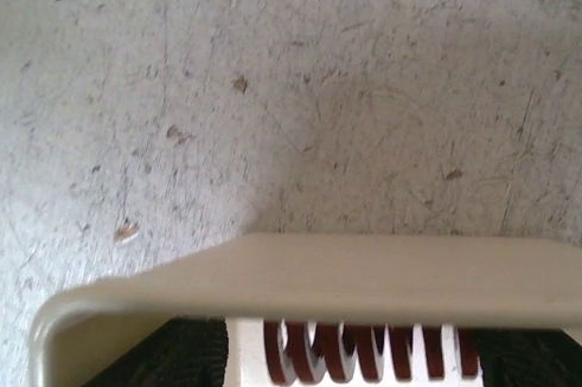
The spring lies roughly 22 millimeters from the fingertips.
